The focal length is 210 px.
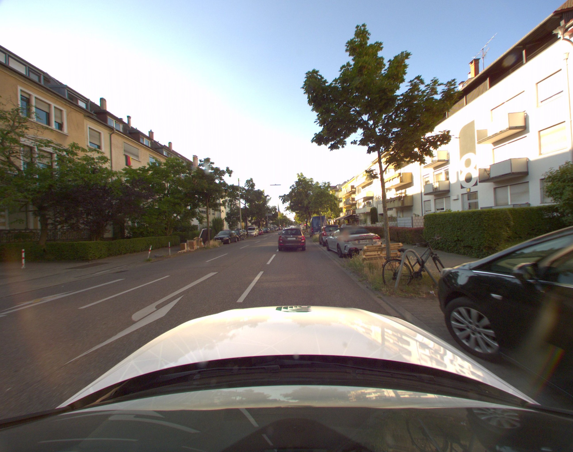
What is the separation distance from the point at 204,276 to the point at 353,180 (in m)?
48.5

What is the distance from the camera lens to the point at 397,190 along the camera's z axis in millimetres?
29521

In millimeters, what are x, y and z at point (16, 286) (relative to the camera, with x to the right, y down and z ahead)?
(-9297, 2066, 7273)

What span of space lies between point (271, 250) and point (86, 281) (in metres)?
8.71

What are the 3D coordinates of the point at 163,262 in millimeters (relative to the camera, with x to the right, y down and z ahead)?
(-6834, 2007, 11516)

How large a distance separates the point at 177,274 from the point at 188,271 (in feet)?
1.69

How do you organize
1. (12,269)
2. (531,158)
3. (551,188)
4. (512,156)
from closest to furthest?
1. (551,188)
2. (12,269)
3. (531,158)
4. (512,156)

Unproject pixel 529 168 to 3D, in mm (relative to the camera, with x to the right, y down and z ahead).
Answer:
(14408, -3320, 12934)

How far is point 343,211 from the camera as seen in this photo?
6028cm

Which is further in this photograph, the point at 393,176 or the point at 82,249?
the point at 393,176

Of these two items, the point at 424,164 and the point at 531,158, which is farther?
the point at 531,158

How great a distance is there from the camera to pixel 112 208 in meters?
12.3

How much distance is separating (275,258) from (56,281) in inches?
328

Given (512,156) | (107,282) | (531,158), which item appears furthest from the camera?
(512,156)

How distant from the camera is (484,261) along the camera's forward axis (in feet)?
7.56

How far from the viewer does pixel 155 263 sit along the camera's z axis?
11.3m

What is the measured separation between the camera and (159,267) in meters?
9.62

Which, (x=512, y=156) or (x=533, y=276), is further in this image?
(x=512, y=156)

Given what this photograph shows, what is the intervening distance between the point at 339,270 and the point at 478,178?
54.7 ft

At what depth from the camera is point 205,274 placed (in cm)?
736

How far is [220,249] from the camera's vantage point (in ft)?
57.8

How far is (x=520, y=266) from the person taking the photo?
1.84 meters

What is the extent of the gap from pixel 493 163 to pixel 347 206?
38320 mm
